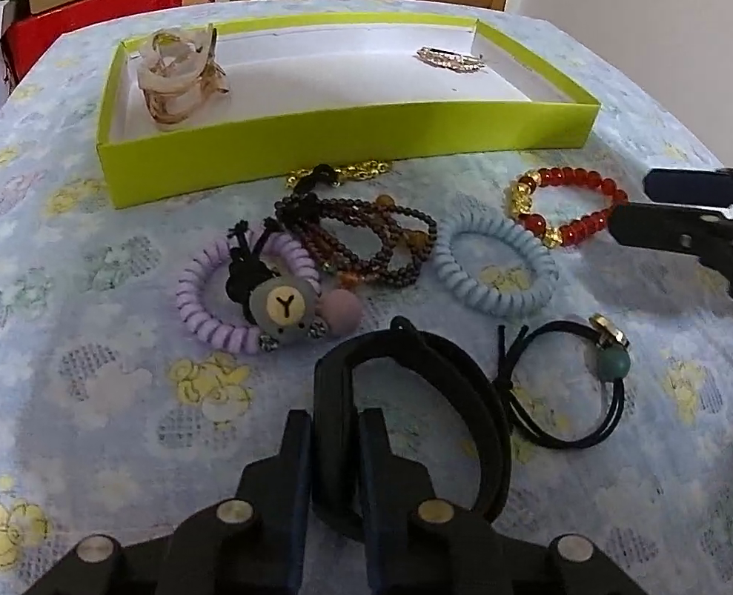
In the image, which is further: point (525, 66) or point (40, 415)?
point (525, 66)

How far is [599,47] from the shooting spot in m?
1.117

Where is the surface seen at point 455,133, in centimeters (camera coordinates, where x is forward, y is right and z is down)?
(21.6, 4.5, -8.2)

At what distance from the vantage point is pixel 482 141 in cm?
22.7

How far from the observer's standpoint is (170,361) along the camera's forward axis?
13.6 centimetres

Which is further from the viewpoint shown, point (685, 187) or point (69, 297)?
point (685, 187)

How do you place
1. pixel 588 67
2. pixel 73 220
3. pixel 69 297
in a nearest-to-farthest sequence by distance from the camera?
pixel 69 297 → pixel 73 220 → pixel 588 67

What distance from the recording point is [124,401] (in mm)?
125

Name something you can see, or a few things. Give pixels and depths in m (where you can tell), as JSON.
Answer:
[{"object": "teal bead", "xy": [613, 364], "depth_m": 0.144}, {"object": "wide black band", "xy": [456, 380]}, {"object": "light blue coil tie", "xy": [450, 258]}, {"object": "gold clip", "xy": [450, 59], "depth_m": 0.310}, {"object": "purple coil tie", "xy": [198, 306]}, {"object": "red bracelet", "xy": [583, 227]}]

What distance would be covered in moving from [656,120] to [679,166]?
81 mm

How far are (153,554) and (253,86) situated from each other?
26.4cm

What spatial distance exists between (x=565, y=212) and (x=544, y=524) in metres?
0.152

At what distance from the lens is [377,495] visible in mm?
84

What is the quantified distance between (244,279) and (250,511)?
86mm

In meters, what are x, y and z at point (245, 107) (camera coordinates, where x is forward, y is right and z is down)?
(0.238, -0.067, -0.109)

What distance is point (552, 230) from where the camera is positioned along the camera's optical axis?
19.2 centimetres

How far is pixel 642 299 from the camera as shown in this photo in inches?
7.09

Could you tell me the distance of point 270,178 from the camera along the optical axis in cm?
19.9
